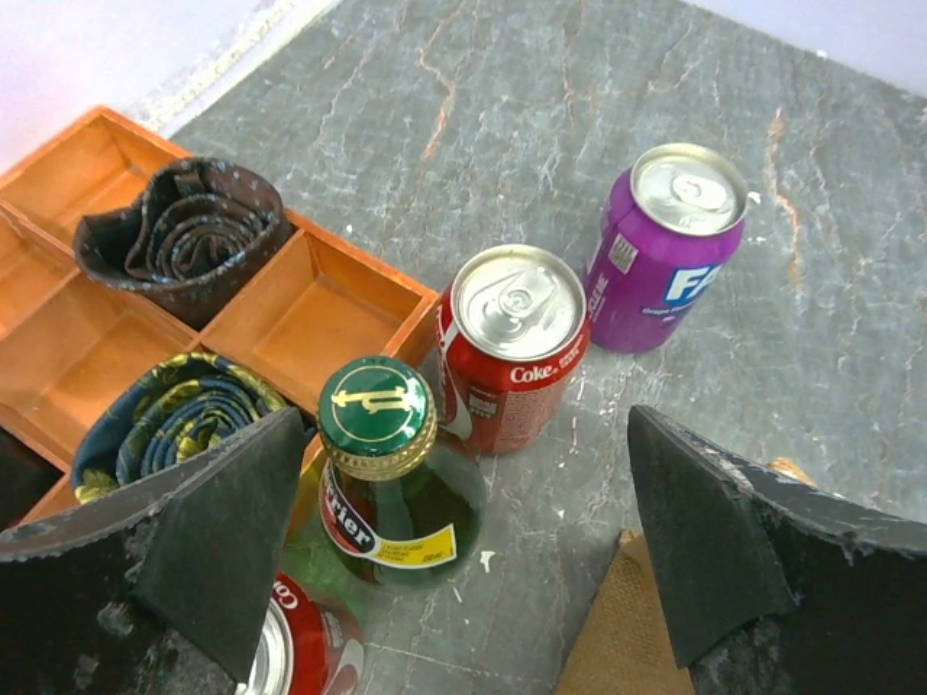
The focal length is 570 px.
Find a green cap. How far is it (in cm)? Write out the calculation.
Position in the image: (378, 420)
Edge pixels: (377, 356), (377, 478)
Size in pixels = 478 - 356 = 122 px
True size: about 2.8 cm
Distance from the camera = focal length * true size / size in pixels = 570 * 2.8 / 122 = 13.1 cm
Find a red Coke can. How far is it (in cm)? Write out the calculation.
Position in the image: (513, 326)
Edge pixels: (439, 349), (585, 349)
Size in pixels = 585 - 439 = 146 px
True size: about 5.9 cm
Distance from the camera = focal length * true size / size in pixels = 570 * 5.9 / 146 = 23.0 cm
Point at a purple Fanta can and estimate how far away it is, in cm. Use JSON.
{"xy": [677, 206], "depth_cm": 25.3}
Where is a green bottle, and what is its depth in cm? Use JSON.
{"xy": [400, 493], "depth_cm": 15.8}
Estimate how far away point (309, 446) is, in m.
0.264
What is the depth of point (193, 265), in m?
0.322
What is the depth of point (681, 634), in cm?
11.0
